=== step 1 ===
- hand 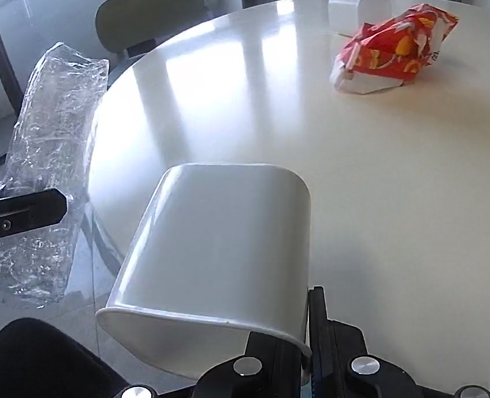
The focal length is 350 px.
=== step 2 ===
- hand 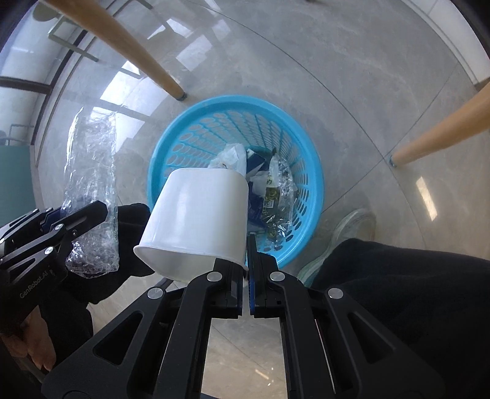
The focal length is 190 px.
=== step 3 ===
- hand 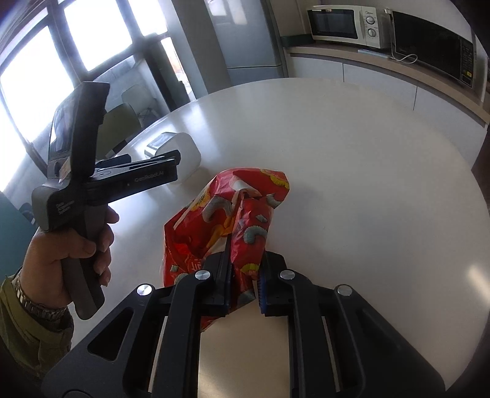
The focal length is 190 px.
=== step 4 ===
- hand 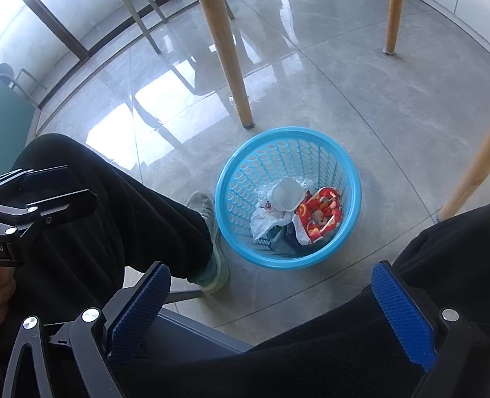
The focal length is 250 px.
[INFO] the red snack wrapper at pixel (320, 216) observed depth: 54.0 cm
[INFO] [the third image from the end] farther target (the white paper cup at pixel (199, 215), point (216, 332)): point (216, 332)
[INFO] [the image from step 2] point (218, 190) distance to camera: 11.5 cm
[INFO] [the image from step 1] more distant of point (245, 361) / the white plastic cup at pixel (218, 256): the white plastic cup at pixel (218, 256)
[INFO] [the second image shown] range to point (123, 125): 64.4 cm
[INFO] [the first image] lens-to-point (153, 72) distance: 42.7 cm
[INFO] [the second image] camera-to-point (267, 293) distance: 7.3 cm
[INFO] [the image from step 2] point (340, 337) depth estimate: 4.3 cm
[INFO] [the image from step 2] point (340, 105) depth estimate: 47.4 cm
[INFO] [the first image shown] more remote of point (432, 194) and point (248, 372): point (432, 194)
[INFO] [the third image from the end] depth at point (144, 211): 45.4 cm
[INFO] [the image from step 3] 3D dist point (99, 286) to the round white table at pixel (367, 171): 31.8 cm
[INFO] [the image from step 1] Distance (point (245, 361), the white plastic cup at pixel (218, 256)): 3.2 cm
